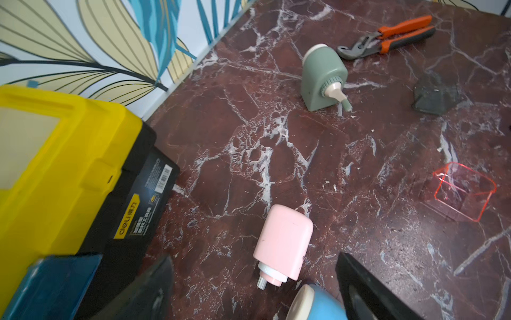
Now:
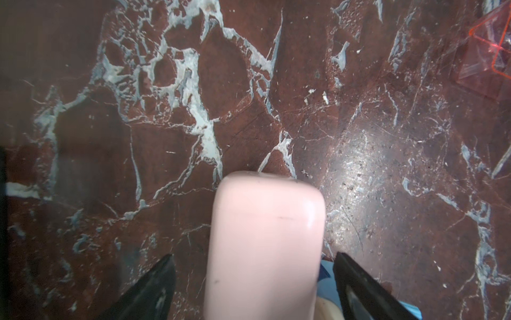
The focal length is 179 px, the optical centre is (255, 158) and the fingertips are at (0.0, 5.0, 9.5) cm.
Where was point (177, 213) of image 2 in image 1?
[240, 224]
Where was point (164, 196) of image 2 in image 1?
[237, 213]
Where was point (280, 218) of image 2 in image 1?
[293, 224]
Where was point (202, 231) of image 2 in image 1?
[250, 238]
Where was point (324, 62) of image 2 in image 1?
[337, 169]
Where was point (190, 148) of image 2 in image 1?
[256, 193]
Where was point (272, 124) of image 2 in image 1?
[302, 193]
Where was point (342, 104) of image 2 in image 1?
[344, 193]
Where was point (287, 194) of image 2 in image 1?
[299, 217]
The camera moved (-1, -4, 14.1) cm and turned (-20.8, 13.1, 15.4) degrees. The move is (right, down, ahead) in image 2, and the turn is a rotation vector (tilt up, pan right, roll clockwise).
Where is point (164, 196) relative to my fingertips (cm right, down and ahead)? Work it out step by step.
Same point in image 1: (237, 213)
Lens distortion: small, but non-square pixels can throw off triangulation
Depth by eye ≈ 15.4 cm
Right of the camera ≈ -7.8 cm
Down from the camera ≈ 3.1 cm
Offset = (right, down, depth) - fingertips = (-7.8, 3.1, 15.4) - (0.0, 5.0, 9.5) = (-7.8, -1.9, 5.9) cm
Between the fingers? no
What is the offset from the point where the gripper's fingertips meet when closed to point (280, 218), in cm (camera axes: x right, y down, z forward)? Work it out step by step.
Same point in image 1: (293, 224)
Lens distortion: small, but non-square pixels can throw off triangulation
Depth by eye ≈ 7.8 cm
Right of the camera = (x - centre x) × depth / focal length = (280 - 255) × 7.8 / 179 = 1.1 cm
Down from the camera = (y - centre y) × depth / focal length = (218 - 158) × 7.8 / 179 = 2.6 cm
Offset = (right, down, depth) - fingertips = (1.1, 2.6, 7.8) - (0.0, 5.0, 9.5) = (1.1, -2.4, -1.7) cm
Between the fingers? no
